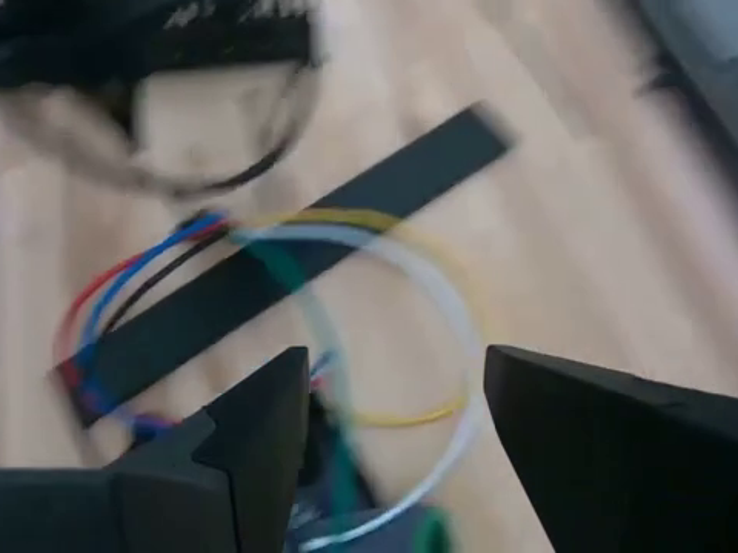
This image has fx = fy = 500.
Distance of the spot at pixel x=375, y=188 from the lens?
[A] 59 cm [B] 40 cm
B
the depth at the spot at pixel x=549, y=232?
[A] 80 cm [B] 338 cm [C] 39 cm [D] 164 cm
C
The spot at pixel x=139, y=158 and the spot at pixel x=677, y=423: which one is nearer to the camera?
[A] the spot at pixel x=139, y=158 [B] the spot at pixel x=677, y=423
B
